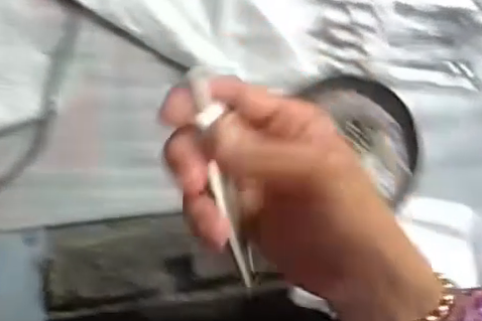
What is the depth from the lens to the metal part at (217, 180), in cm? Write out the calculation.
Opposite edges: (205, 77), (242, 283)
Real span parallel to the image plane ~ 9.6 cm
Span in pixels = sqrt((242 - 205)**2 + (283 - 77)**2) = 209 px
Focal length ~ 600 px
Distance from the camera = focal length * real span / span in pixels = 600 * 9.6 / 209 = 27.6 cm
